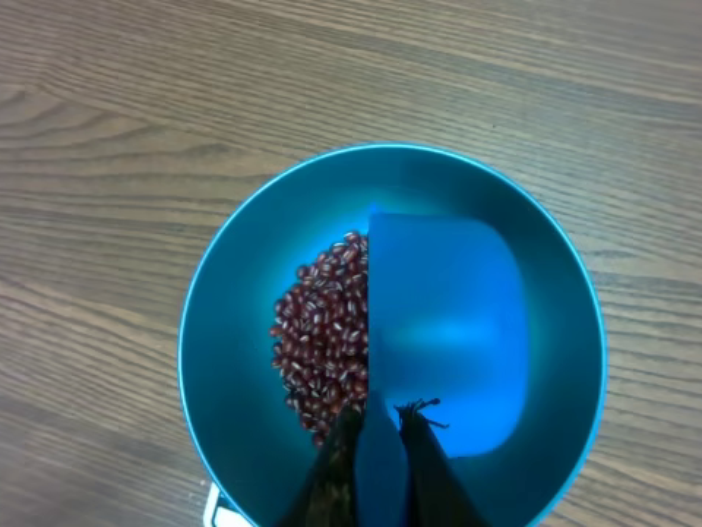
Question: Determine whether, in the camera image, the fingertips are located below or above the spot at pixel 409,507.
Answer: Above

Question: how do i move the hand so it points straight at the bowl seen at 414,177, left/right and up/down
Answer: Right: 0.8cm and up: 1.7cm

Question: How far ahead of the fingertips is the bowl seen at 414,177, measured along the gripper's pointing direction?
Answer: 13.7cm

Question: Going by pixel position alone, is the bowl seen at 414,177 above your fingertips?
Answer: Yes

